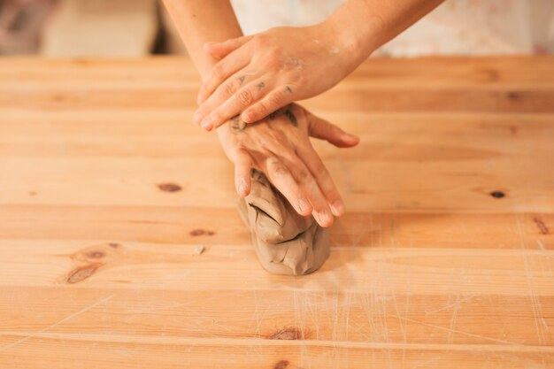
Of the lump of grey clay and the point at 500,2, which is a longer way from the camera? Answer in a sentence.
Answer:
Between the lump of grey clay and the point at 500,2, the one lying at greater depth is the point at 500,2.
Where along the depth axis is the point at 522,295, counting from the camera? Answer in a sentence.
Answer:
From the viewpoint of this photo, the point at 522,295 is 0.902 m away.
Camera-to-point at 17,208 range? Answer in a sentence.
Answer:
The camera is separated from the point at 17,208 by 1.035 m.
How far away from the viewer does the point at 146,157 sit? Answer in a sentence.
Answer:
The camera sees the point at 146,157 at a depth of 1.112 m.
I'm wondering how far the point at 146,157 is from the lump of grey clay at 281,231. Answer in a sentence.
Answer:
The real-world distance between the lump of grey clay at 281,231 and the point at 146,157 is approximately 0.289 m.
